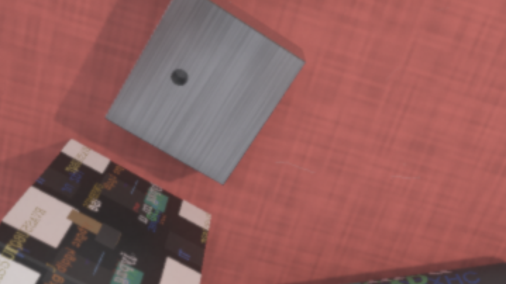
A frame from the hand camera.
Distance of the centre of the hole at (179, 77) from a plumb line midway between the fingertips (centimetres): 4 cm
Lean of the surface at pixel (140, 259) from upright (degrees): 0°
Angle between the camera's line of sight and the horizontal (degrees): 70°
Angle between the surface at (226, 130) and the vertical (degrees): 90°
